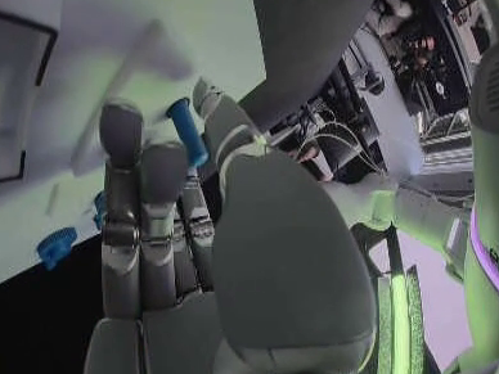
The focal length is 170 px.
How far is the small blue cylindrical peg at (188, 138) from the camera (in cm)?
11.6
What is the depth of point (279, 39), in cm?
14.4
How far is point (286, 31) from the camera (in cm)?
13.6
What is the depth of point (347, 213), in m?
0.335
